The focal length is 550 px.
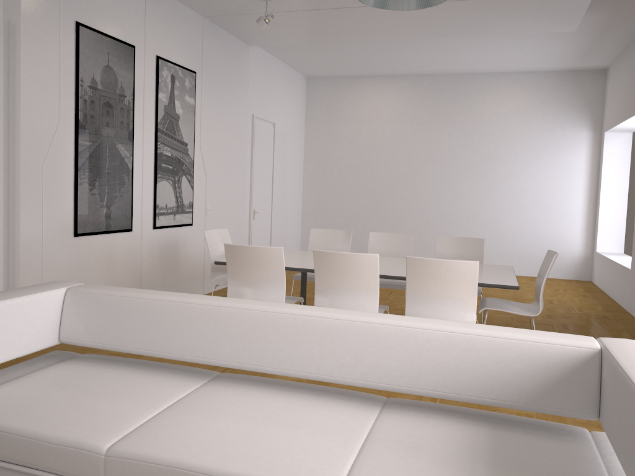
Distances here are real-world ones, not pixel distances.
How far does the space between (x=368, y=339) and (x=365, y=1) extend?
5.29 ft

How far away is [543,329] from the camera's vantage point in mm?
5685

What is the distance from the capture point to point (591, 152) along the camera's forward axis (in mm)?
9126

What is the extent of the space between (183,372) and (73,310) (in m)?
0.59

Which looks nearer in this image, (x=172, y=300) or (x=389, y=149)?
(x=172, y=300)

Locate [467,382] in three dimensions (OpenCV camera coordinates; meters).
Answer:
(0.54, 0.56, 1.98)

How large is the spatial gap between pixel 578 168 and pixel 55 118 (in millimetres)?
8056

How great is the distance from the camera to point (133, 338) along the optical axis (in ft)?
7.88

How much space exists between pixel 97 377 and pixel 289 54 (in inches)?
290

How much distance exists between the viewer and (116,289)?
254 centimetres

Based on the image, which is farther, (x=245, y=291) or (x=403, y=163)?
(x=403, y=163)

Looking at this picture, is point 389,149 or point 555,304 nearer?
point 555,304

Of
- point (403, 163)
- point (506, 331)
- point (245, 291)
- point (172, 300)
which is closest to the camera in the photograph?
point (506, 331)

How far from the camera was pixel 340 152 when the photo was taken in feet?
34.2

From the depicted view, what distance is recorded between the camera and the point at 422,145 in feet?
32.6

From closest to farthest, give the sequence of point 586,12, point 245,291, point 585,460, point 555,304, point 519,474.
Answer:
point 519,474 < point 585,460 < point 245,291 < point 586,12 < point 555,304

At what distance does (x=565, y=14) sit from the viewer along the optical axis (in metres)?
5.88

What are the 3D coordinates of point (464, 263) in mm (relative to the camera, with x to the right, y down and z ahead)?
(953, 238, 3572)

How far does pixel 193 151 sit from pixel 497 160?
5.59 metres

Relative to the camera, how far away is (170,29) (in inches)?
229

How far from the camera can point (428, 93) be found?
32.4ft

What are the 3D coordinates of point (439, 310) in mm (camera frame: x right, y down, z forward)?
(825, 565, 3705)

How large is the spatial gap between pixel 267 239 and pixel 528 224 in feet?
14.7
